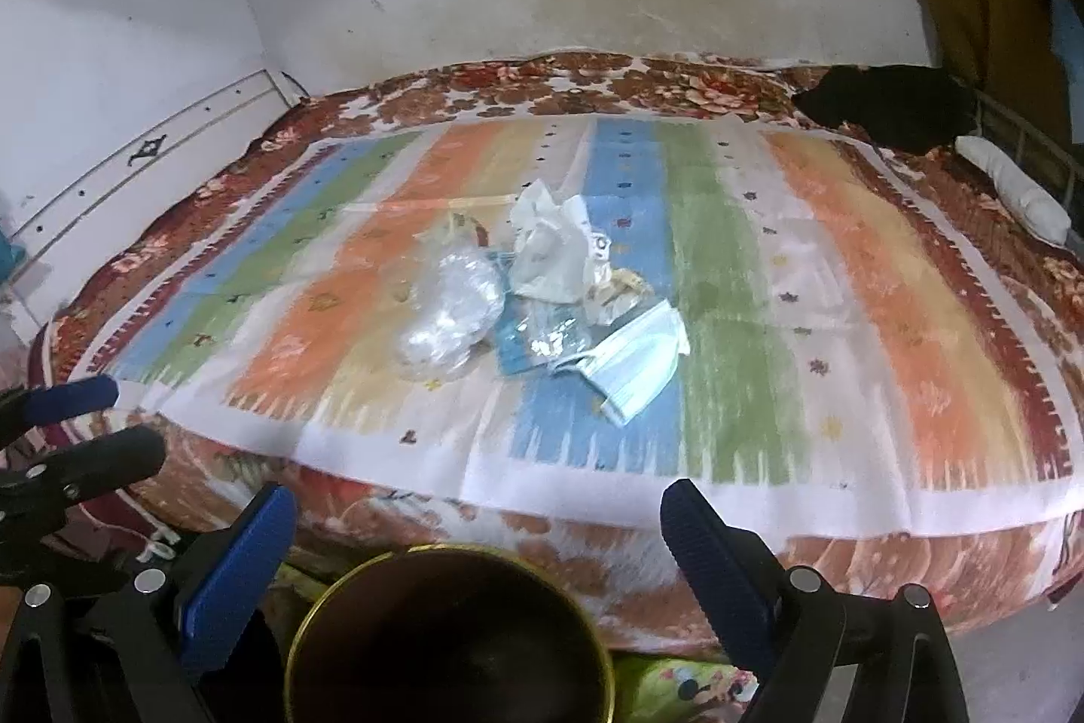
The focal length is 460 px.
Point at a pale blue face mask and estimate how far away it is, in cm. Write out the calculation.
Location: (633, 365)
Edge pixels: (610, 333), (650, 403)
Span in the image = √((650 - 610)² + (403 - 333)²) = 81 px
True span ≈ 6.0 cm
Distance from the camera = focal length · true span / span in the image = 460 · 6.0 / 81 = 34.1 cm
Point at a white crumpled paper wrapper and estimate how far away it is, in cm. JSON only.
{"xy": [547, 248], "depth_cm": 38.4}
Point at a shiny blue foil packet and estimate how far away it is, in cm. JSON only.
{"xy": [535, 342], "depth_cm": 37.0}
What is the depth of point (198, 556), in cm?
7.7
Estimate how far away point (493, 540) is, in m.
0.327
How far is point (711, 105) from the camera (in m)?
0.842
